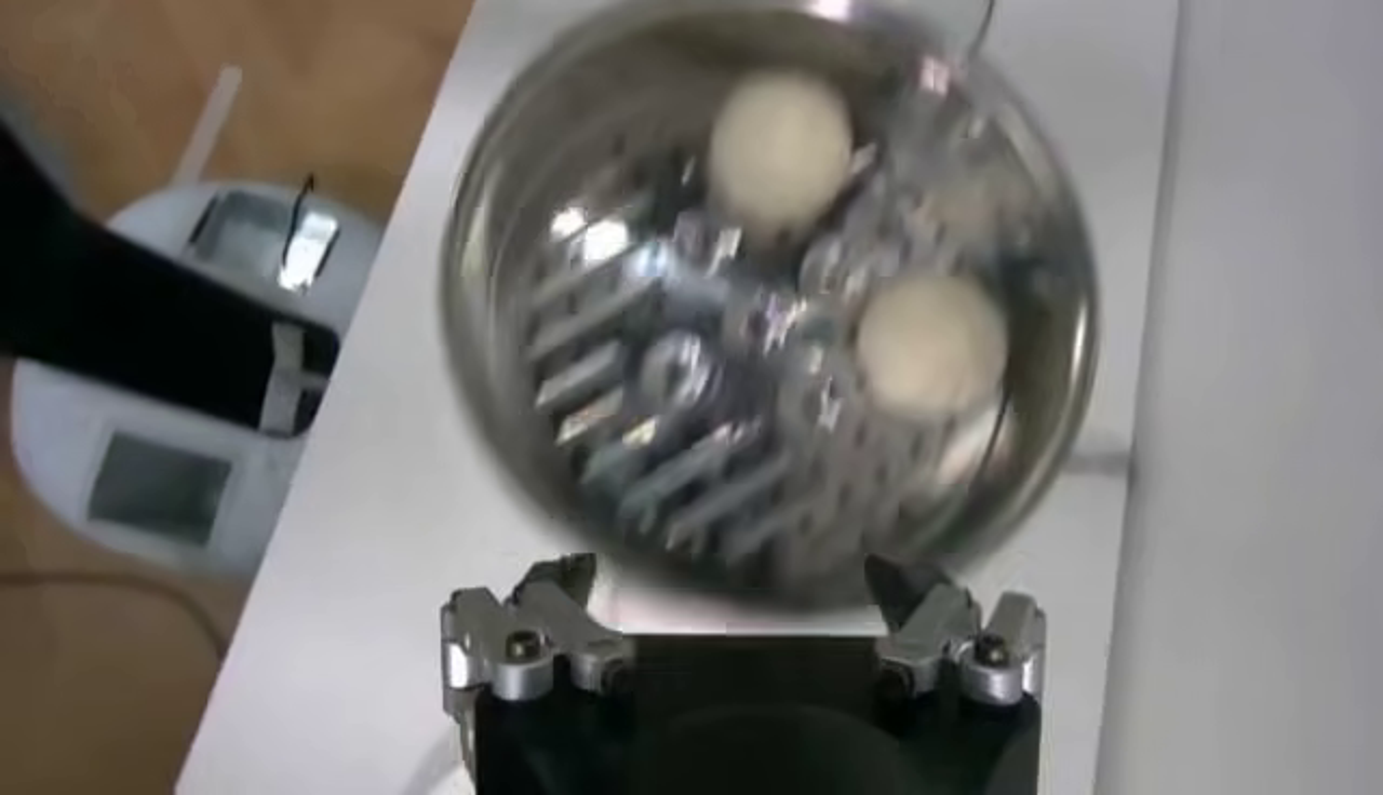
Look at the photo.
- need width of the smooth cream-white baozi bun located at x=781, y=137
- 7.3 cm
